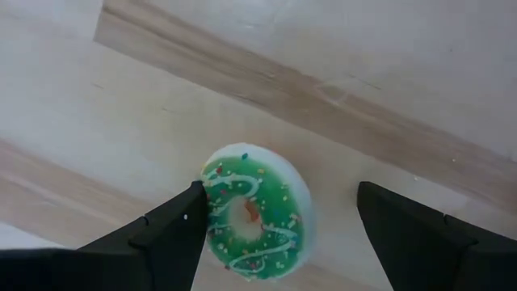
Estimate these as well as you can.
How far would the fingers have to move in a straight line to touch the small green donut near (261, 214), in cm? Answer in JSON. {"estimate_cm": 2.5}
